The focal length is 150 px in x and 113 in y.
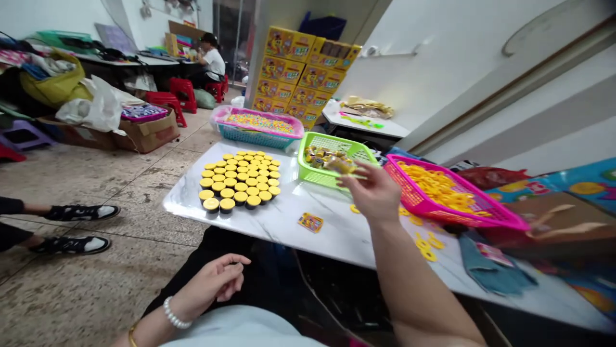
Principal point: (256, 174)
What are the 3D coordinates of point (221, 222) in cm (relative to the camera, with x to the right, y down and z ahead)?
(-7.8, 14.3, 33.5)

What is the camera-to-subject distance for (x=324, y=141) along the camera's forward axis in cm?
69.6

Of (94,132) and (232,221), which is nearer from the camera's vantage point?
(232,221)

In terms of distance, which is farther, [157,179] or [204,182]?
[157,179]

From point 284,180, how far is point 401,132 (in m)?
1.512

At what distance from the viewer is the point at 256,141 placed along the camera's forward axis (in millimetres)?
601

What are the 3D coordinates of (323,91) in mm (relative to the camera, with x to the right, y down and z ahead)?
(281, -453, 627)

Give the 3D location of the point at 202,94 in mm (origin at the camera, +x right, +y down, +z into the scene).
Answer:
(-889, -1709, 2464)

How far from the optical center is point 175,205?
1.126 ft

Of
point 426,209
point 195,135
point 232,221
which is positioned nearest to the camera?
point 232,221

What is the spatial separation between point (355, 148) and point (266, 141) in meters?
0.380

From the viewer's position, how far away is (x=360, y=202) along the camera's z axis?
0.253 metres

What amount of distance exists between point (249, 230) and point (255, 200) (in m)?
0.086

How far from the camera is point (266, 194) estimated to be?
358mm

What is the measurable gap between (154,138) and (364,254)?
1708 mm

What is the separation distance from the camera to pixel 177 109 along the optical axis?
70.54 inches

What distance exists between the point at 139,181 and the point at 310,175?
1.323 meters

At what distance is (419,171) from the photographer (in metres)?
0.609

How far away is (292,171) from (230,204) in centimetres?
27.5

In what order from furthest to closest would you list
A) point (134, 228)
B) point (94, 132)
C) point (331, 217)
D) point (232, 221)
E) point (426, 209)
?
point (94, 132), point (134, 228), point (426, 209), point (331, 217), point (232, 221)

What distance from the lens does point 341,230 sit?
0.363 metres

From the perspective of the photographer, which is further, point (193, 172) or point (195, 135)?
point (195, 135)

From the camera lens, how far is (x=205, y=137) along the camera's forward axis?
1767mm
